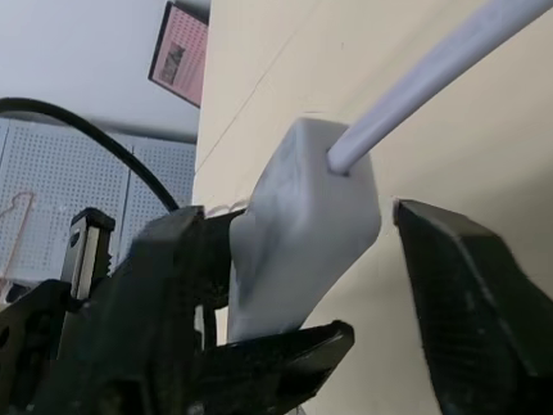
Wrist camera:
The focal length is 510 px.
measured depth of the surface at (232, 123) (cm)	52.5
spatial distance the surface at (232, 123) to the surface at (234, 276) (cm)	42.3
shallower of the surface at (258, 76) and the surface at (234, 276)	surface at (234, 276)
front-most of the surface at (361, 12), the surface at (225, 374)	surface at (225, 374)
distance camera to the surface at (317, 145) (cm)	9.1
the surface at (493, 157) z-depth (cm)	17.2
